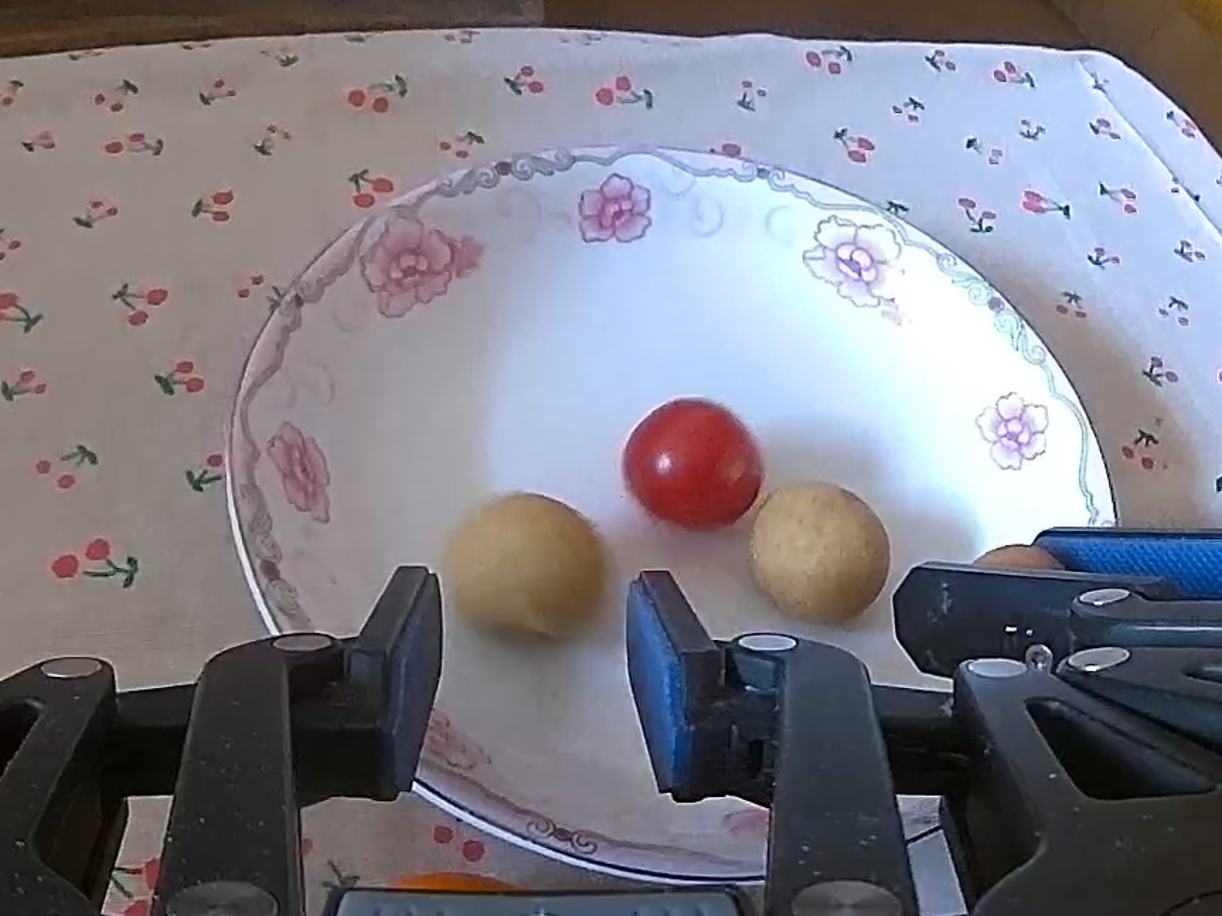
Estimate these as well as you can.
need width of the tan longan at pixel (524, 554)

Close to 31 mm.

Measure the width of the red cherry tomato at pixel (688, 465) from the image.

Around 28 mm, I'd say.

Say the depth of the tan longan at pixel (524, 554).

Around 194 mm.

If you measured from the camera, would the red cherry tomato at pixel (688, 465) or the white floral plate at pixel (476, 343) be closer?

Should be the red cherry tomato.

